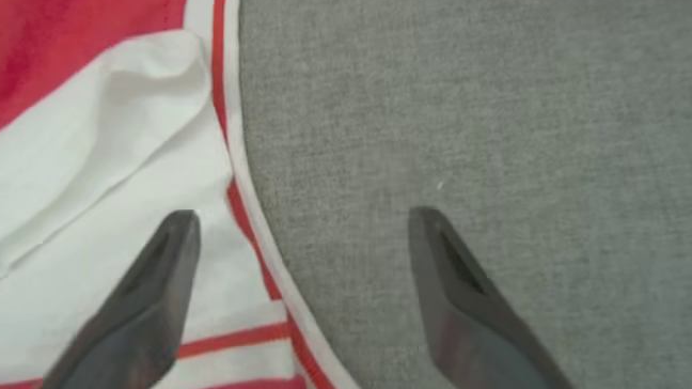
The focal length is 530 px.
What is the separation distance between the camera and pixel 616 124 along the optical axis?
13.9cm

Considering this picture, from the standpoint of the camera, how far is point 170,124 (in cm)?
14.4

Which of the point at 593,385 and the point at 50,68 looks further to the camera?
the point at 50,68

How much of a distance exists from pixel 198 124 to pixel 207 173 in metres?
0.01

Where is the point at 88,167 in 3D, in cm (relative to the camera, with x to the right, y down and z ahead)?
(-7.1, -0.7, 13.8)

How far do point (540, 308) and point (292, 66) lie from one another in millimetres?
90

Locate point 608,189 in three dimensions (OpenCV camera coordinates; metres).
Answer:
(0.063, -0.001, 0.135)

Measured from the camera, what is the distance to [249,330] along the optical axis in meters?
0.13

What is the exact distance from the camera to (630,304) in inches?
5.09

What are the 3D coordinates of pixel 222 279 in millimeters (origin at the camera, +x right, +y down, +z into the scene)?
(-32, 22, 134)

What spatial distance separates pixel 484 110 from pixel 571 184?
28 mm

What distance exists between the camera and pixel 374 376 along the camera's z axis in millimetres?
129

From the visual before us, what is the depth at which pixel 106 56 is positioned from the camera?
14.3cm

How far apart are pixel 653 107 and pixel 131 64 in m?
0.14

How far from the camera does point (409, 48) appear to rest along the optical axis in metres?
0.15

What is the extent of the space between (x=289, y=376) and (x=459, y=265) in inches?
2.26

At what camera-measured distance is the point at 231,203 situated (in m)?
0.14

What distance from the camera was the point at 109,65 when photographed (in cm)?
14.0

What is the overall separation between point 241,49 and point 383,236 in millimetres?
69
